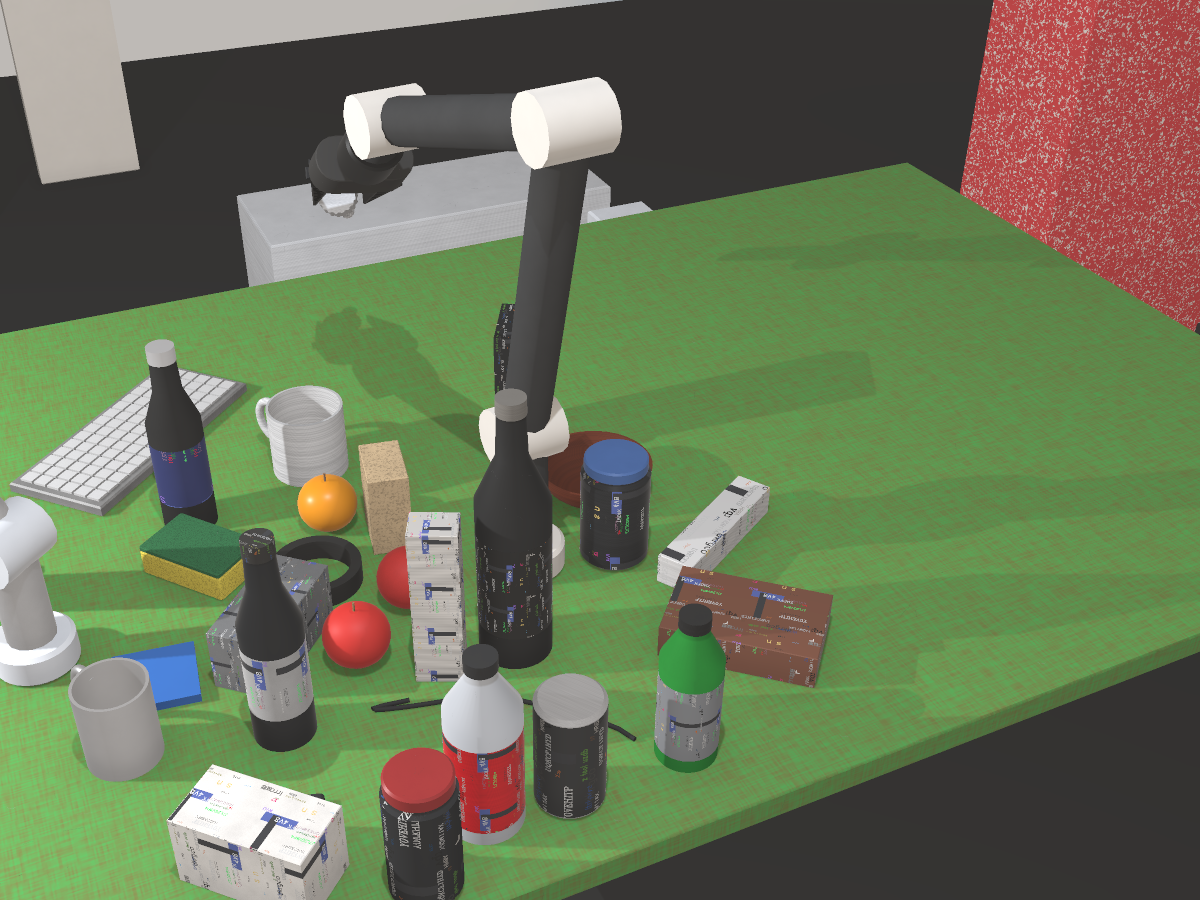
Camera distance of the jar near (422, 826)? In m, please. about 1.09 m
Depth to the box near (258, 839), please. In m, please. about 1.12 m
Please tell me the depth of the keyboard near (116, 447) as seen from the camera. In m, please. about 1.69 m
depth of pixel (700, 555) relative to pixel (261, 871), how much more
In m, please. about 0.38 m
Please estimate how far the box near (258, 839) lies from the jar near (422, 826). In m, please. about 0.14 m
Depth reading at pixel (121, 82)? In m, please. about 4.36 m
